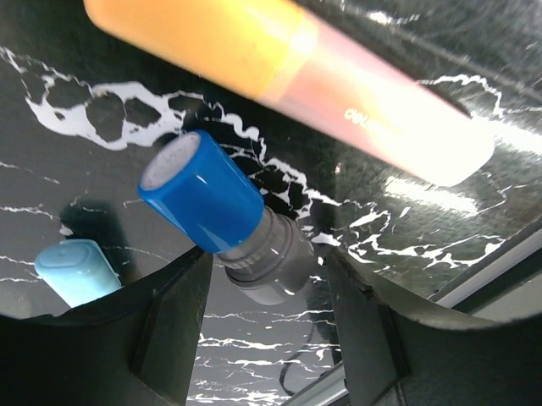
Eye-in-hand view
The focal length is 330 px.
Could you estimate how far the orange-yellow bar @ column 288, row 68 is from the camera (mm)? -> Depth: 75 mm.
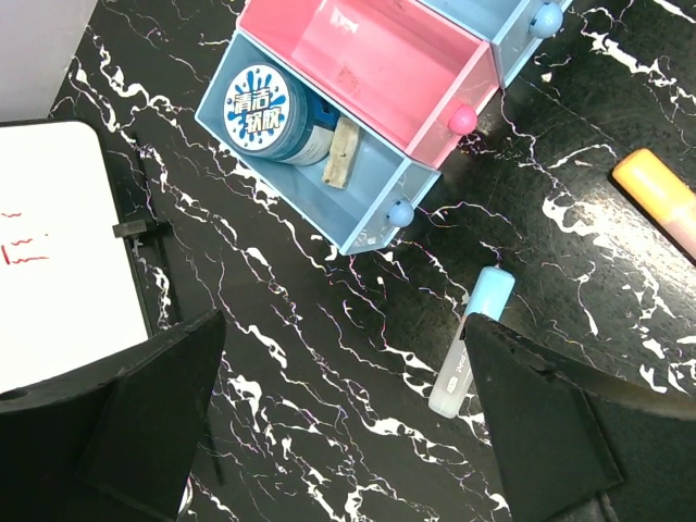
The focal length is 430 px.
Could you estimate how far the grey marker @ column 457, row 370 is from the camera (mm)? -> Depth: 311 mm.
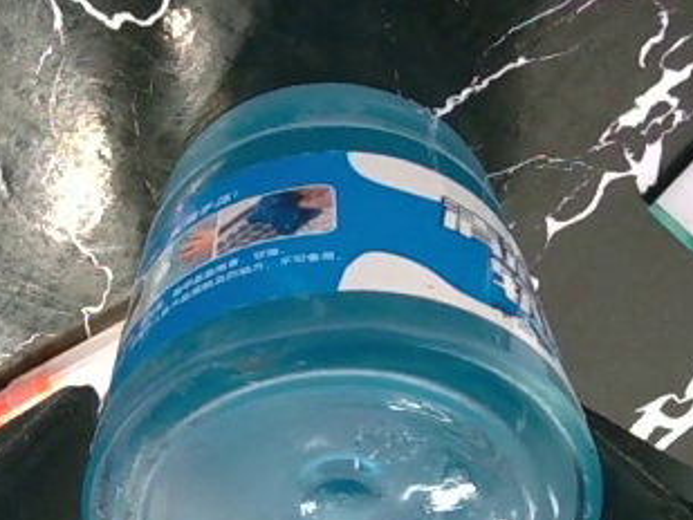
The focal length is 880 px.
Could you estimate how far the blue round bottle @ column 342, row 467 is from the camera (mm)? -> Depth: 100 mm.
